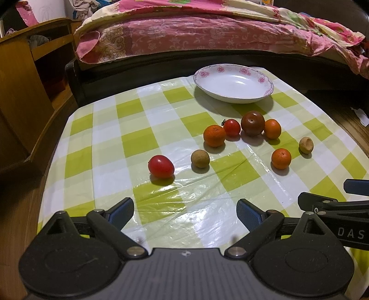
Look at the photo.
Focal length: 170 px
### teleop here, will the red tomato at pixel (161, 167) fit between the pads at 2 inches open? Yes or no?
Yes.

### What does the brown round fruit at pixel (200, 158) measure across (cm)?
2.5 centimetres.

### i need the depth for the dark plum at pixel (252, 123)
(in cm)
24.9 centimetres.

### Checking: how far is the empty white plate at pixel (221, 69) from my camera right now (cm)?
40.4 centimetres.

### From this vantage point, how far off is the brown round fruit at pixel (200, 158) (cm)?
22.9 centimetres.

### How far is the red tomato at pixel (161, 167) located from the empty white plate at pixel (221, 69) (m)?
0.338 metres.

